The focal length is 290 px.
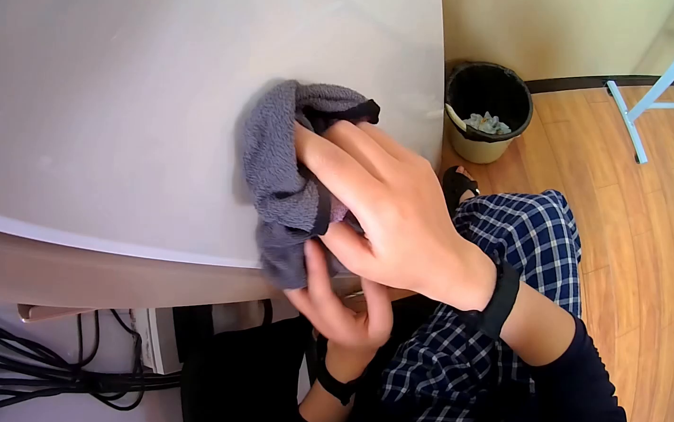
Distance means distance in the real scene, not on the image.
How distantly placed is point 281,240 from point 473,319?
145 mm

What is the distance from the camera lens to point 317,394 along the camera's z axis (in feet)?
1.014

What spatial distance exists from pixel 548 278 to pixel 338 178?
360 mm

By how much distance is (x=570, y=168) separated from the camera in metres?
0.878

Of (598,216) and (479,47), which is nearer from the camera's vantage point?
(479,47)

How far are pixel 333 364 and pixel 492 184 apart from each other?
36.81 inches

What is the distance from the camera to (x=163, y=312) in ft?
1.228

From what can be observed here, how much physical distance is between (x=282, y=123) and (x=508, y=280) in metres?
0.180

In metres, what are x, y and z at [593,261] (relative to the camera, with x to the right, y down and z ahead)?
(0.939, 0.182, 0.760)

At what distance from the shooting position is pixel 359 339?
212 millimetres

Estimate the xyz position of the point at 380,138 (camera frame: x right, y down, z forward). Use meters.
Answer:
(0.024, -0.040, 0.159)

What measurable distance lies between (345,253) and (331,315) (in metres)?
0.055

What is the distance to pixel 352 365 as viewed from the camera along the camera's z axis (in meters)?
0.264

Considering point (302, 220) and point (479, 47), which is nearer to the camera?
point (302, 220)

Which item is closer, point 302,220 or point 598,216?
point 302,220

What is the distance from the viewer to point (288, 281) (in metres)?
0.181

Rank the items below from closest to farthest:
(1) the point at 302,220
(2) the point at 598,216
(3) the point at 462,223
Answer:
(1) the point at 302,220 → (3) the point at 462,223 → (2) the point at 598,216

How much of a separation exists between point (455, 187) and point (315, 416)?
2.417 feet

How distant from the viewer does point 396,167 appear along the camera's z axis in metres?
0.147

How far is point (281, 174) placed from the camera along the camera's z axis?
0.128 m

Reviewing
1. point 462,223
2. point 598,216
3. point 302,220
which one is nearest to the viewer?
point 302,220

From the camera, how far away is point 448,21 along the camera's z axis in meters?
0.626

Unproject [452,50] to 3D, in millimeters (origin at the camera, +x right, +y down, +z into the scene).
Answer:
(335, -474, 721)
